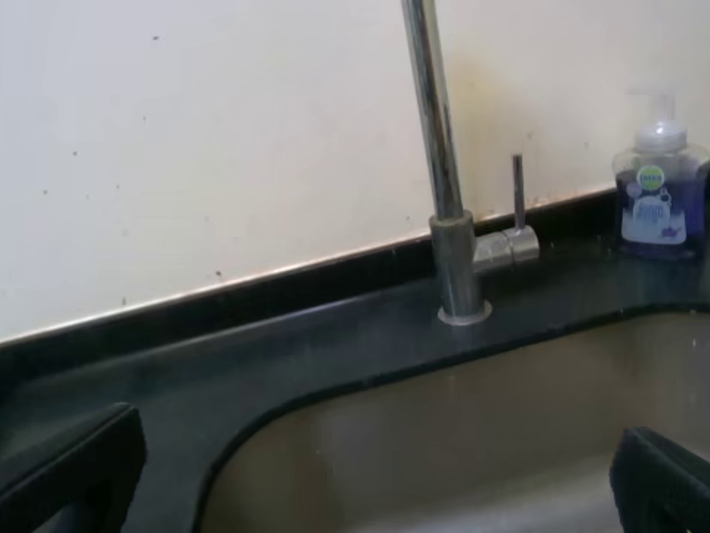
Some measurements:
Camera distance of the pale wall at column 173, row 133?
45.6 cm
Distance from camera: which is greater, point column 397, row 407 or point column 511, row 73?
point column 511, row 73
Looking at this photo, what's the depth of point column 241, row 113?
45.5 cm
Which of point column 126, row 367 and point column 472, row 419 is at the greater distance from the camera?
point column 126, row 367
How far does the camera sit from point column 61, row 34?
42.0 cm
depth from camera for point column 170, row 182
47.1 cm
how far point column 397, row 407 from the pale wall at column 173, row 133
31.8 cm
